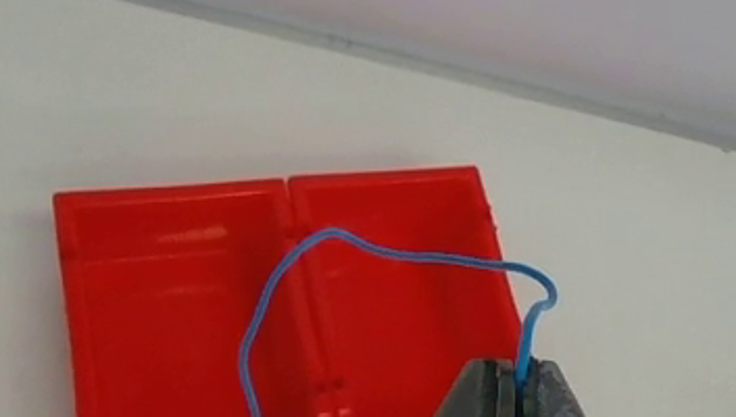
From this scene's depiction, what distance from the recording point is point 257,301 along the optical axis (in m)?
0.568

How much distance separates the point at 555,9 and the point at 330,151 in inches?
7.32

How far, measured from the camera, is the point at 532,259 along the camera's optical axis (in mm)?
634

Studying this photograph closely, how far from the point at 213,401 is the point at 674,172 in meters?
0.392

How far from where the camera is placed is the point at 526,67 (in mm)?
689

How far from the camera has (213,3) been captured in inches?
26.00

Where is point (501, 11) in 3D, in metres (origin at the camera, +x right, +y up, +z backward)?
(0.096, 0.139, -0.643)

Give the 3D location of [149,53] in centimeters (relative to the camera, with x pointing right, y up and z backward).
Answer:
(-13.8, 10.0, -63.3)

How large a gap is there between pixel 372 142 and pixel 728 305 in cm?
29.5

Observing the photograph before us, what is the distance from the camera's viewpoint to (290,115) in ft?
2.093

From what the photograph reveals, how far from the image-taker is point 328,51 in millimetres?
669

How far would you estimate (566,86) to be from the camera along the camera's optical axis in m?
0.702

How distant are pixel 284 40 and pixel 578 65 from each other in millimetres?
217

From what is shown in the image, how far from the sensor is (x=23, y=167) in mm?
581

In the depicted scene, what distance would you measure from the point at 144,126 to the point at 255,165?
7.1cm

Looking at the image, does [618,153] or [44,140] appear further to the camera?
[618,153]

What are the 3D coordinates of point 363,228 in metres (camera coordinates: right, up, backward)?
(0.000, -0.013, -0.580)

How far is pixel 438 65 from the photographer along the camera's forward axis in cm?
68.7

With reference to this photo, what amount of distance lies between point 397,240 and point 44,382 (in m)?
0.221
